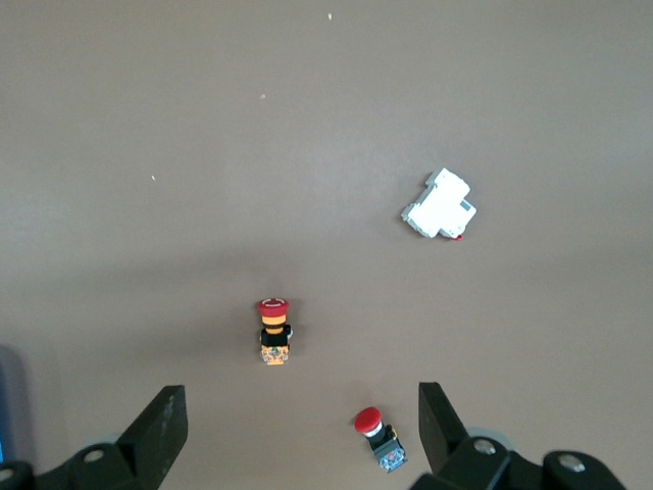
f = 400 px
Need depth of pixel (249, 353) from the camera. Report lengths in cm. A rough figure will do.
51 cm
How far is it from pixel (200, 413) over to pixel (254, 142) (cm)? A rough figure will do.
36 cm
Depth reading at pixel (214, 152) (cm)? A rough figure will do.
48 cm
